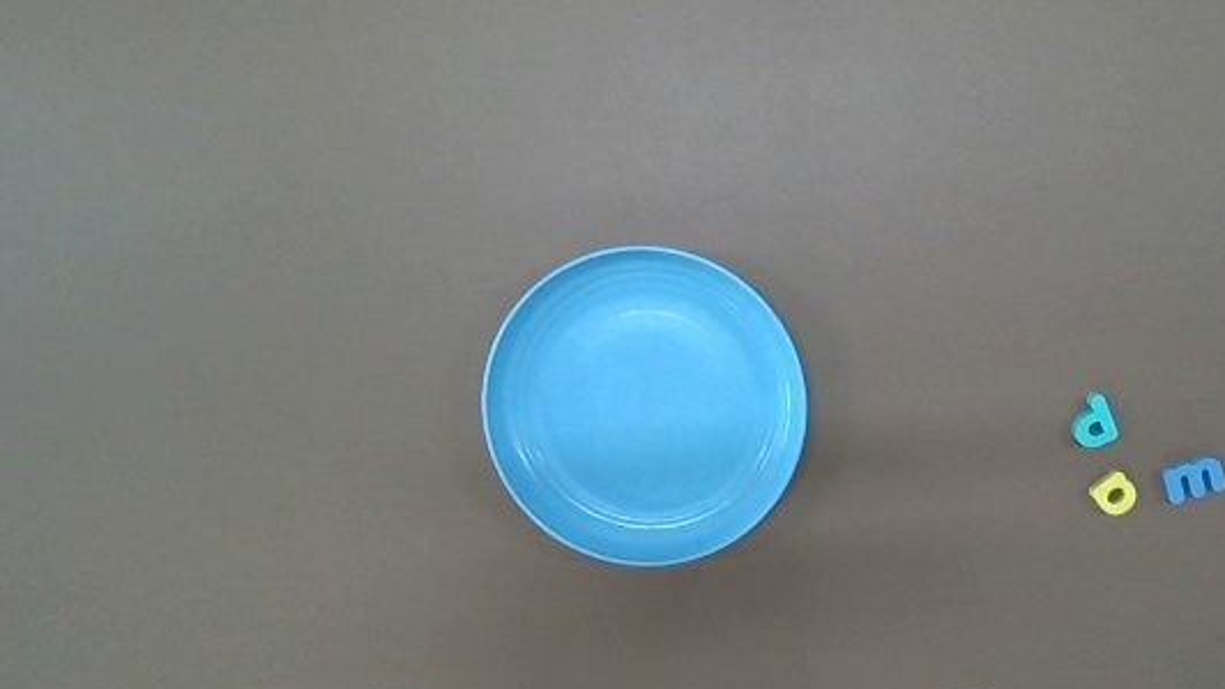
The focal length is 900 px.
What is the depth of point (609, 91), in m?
0.540
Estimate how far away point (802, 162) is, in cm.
54.5
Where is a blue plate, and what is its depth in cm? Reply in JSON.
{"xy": [641, 392], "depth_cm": 56.0}
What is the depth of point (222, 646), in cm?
59.4
